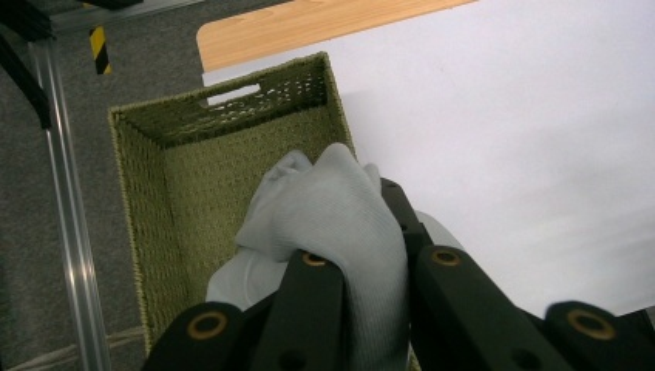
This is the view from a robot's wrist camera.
> Depth of the cloth seen at <332, 201> from the viewer? Answer in a sentence.
It's about 3.3 inches away.
> Give me the range from the camera to point <351, 90>. Tell me briefly.
19.8 inches, roughly.
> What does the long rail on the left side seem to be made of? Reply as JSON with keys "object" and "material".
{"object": "rail", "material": "metal"}
> Judging from the image, how far is point <624, 300> from the cloth seen at <332, 201>? Tell me briefly.
Around 22.1 inches.
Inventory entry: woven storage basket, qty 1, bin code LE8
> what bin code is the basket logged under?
The basket is logged under bin code LE8.
> What's the camera depth reading for point <624, 300>? Tell me briefly.
Roughly 17.7 inches.
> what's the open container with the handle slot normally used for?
storing or carrying household items
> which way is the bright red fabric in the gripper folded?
The fabric in the gripper is light grey, not bright red.
